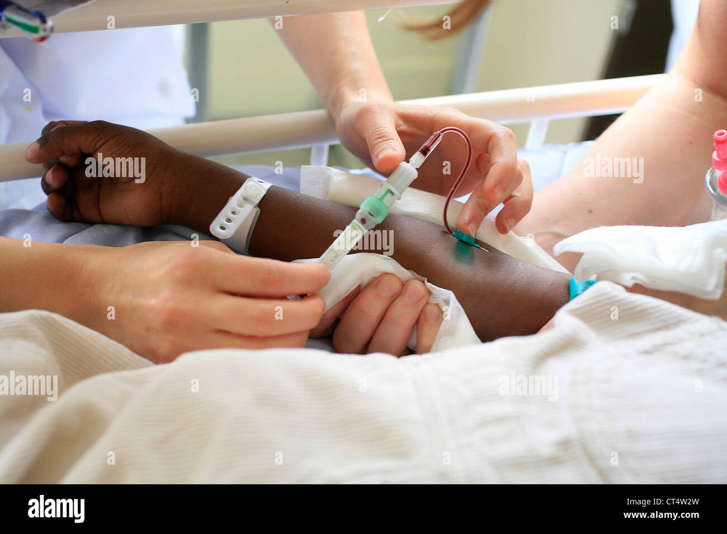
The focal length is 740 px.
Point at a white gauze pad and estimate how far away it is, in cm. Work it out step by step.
Location: (418, 208)
Endpoints: (300, 169), (566, 270)
Span in pixels = √((566 − 300)² + (270 − 169)²) = 285 px
True span ≈ 23.5 cm
Depth = focal length × true span / span in pixels = 740 × 23.5 / 285 = 61.0 cm
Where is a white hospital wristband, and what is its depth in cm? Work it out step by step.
Location: (240, 215)
Endpoints: (225, 244), (259, 178)
Span in pixels = √((259 − 225)² + (244 − 178)²) = 74 px
True span ≈ 5.9 cm
Depth = focal length × true span / span in pixels = 740 × 5.9 / 74 = 59.0 cm
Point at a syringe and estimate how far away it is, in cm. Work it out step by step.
Location: (377, 204)
Endpoints: (325, 265), (441, 133)
Span in pixels = √((441 − 325)² + (265 − 133)²) = 176 px
True span ≈ 12.6 cm
Depth = focal length × true span / span in pixels = 740 × 12.6 / 176 = 53.0 cm
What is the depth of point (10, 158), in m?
0.60
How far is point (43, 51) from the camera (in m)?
0.68
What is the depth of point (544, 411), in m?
0.41
